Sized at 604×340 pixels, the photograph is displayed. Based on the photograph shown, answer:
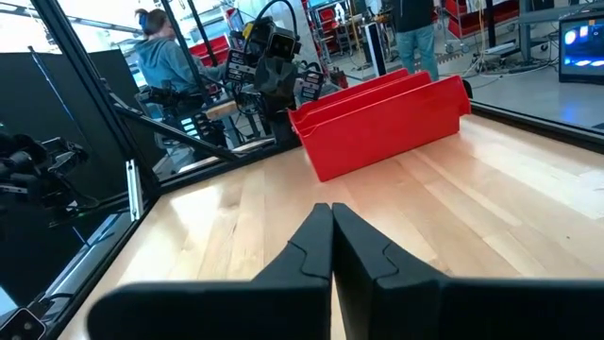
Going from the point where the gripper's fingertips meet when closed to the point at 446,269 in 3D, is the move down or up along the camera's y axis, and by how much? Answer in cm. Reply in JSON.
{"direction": "down", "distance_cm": 7.4}

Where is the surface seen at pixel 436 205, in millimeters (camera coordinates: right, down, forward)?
(164, 44, 371)

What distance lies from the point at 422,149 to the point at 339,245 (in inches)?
18.82

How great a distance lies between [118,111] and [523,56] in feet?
13.80

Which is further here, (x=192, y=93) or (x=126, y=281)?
(x=192, y=93)

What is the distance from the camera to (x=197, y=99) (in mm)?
2345

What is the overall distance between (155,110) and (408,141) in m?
2.10

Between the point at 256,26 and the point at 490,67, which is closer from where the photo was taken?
the point at 256,26

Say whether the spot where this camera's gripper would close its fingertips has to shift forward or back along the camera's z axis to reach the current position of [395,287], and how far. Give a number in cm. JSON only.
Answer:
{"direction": "back", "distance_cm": 5.4}

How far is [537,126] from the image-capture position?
44.7 cm

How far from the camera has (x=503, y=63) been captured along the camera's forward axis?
11.955ft

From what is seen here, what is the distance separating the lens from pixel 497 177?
0.38m

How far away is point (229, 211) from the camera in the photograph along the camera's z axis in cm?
54.4

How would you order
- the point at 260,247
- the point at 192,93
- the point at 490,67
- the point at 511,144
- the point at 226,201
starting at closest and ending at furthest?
1. the point at 260,247
2. the point at 511,144
3. the point at 226,201
4. the point at 192,93
5. the point at 490,67

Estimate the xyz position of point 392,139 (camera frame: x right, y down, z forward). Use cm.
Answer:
(15.5, -5.1, 52.1)

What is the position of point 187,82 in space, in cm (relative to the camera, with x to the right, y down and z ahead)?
(-91.6, -69.9, 247.9)

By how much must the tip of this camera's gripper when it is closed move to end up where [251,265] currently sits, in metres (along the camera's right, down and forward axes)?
(-0.071, 0.100, 0.268)

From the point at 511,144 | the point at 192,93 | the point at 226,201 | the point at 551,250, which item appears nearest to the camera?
the point at 551,250

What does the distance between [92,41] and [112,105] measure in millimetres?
3779

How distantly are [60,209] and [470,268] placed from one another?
0.92 metres

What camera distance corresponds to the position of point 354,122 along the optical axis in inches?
19.58

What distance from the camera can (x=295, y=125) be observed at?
586 millimetres

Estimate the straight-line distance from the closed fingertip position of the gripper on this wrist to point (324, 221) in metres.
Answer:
0.02

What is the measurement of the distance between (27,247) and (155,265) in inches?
68.76

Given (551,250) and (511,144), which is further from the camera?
(511,144)

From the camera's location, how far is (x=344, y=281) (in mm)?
83

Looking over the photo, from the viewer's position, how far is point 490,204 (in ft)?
1.12
